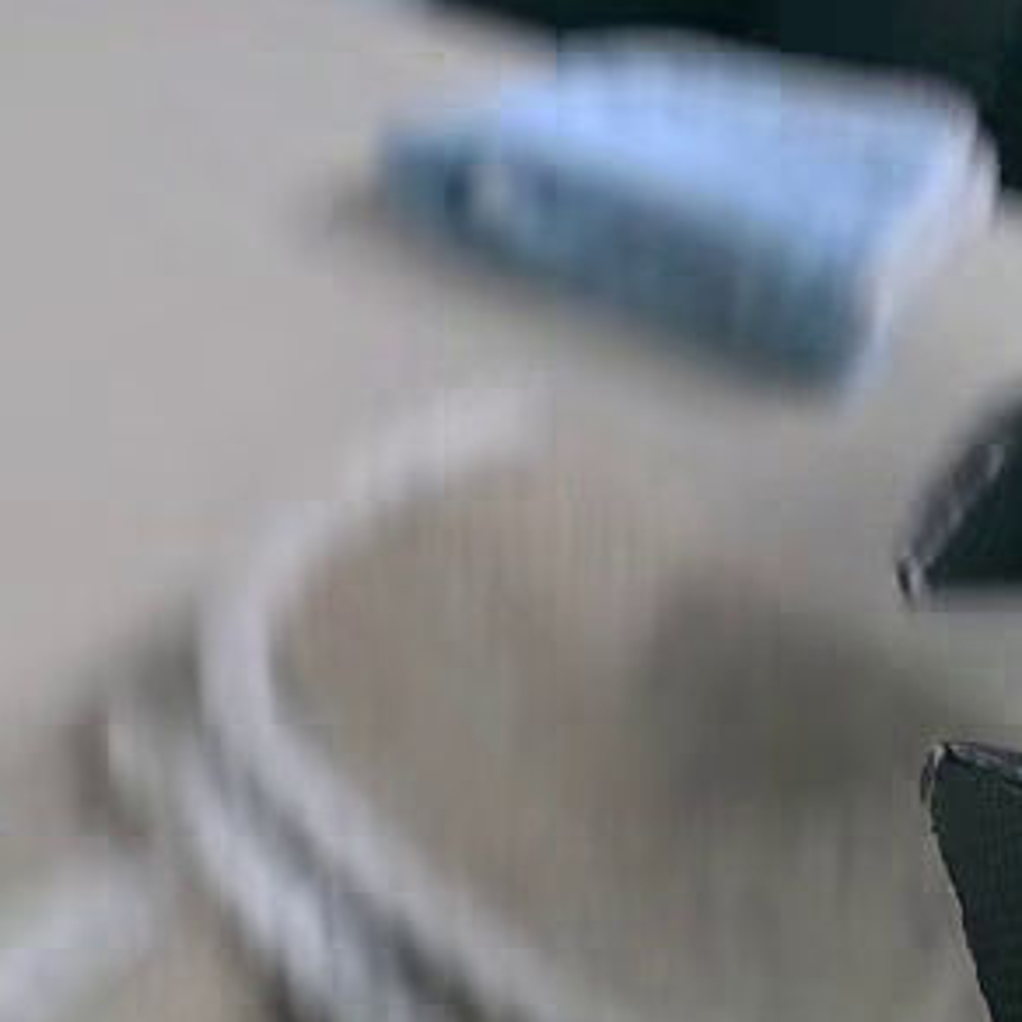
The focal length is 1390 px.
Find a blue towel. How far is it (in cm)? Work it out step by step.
Position in the image: (764, 204)
Endpoints: (389, 139), (949, 248)
Size in pixels = √((949 − 389)² + (248 − 139)²) = 571 px
True size ≈ 16.5 cm
Distance from the camera = focal length × true size ÷ size in pixels = 1390 × 16.5 ÷ 571 = 40.2 cm
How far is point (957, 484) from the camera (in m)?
0.186
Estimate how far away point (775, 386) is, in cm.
38.5
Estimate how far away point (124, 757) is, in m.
0.215
